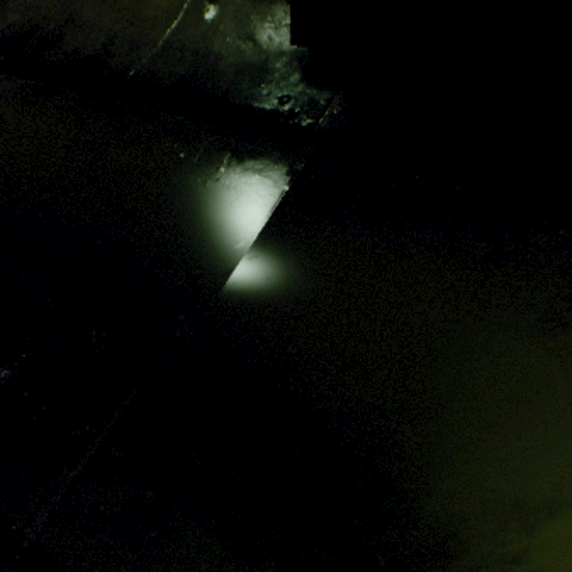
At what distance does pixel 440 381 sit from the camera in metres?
2.07

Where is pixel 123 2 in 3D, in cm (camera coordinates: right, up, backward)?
(-115, 197, -370)

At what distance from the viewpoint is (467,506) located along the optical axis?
1784mm

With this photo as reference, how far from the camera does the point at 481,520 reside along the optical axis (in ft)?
5.77

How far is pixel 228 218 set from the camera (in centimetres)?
264

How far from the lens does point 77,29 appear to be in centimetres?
361

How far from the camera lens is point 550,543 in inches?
67.5

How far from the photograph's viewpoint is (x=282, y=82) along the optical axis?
10.3 ft

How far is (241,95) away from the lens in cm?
309

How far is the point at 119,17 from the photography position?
364cm
